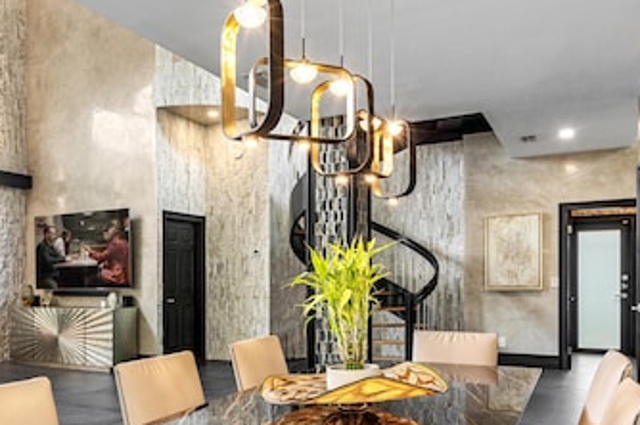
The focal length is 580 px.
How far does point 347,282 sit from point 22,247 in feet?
25.8

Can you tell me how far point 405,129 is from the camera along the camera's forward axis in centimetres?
339

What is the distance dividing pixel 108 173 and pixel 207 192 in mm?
1473

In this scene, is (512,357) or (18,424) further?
(512,357)

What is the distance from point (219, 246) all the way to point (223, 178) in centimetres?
100

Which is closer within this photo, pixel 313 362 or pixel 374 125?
pixel 374 125

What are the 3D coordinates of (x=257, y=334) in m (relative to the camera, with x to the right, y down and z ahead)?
(-0.90, 1.75, 8.05)

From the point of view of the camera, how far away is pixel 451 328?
7871mm

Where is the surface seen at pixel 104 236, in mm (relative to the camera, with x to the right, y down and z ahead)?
(-3028, 340, 7821)

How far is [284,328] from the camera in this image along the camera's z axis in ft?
27.4

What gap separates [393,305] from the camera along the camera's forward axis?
25.7 feet

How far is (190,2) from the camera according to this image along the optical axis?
335 cm

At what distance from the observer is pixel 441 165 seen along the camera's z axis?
8.24 metres

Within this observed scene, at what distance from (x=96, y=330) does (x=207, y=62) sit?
459cm

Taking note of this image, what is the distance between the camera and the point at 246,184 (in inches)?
331

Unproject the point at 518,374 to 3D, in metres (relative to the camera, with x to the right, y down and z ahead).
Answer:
(0.96, 0.80, 2.85)

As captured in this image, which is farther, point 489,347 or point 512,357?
point 512,357

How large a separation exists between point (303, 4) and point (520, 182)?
17.3 ft

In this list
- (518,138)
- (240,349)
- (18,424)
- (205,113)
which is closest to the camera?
(18,424)

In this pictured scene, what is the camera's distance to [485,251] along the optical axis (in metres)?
7.82

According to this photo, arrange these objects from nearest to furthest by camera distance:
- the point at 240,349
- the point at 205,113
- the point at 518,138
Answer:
the point at 240,349 < the point at 518,138 < the point at 205,113

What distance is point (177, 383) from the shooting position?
2.33 metres

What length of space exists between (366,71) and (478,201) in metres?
3.97
